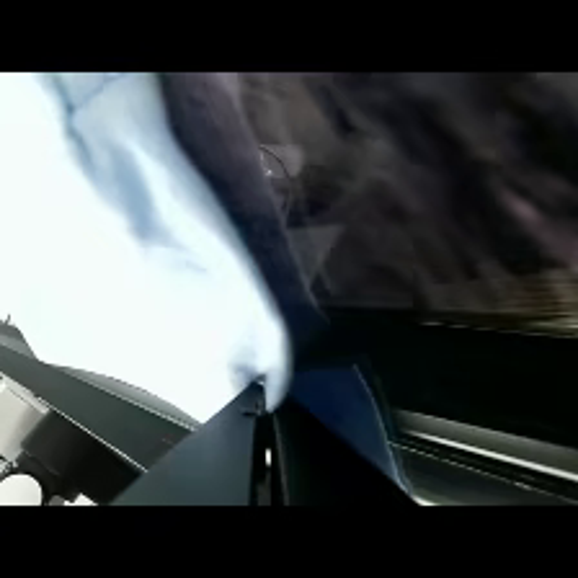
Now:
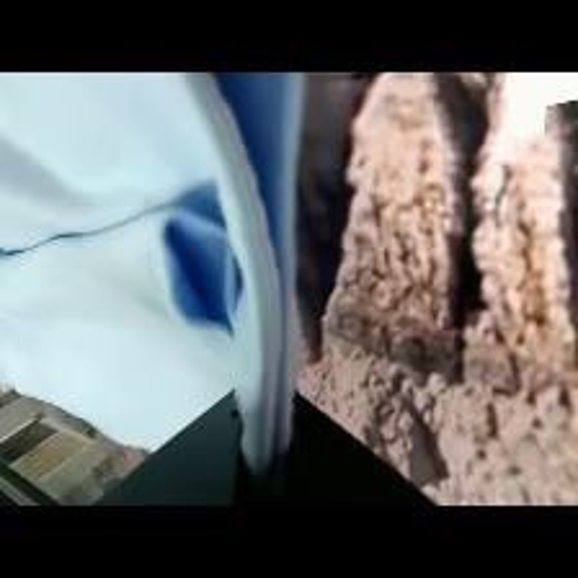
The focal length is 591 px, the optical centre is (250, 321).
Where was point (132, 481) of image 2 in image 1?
on the gripper
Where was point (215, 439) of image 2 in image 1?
on the gripper
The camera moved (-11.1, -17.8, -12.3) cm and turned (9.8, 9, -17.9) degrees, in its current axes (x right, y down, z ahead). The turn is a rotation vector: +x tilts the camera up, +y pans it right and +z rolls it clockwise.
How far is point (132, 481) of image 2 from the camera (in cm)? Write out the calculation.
In image 1: it moves with the camera, so can't triangulate
Depth by eye ≈ 10.8 cm
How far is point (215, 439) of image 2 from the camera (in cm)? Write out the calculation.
In image 1: it moves with the camera, so can't triangulate
Depth by eye ≈ 12.4 cm
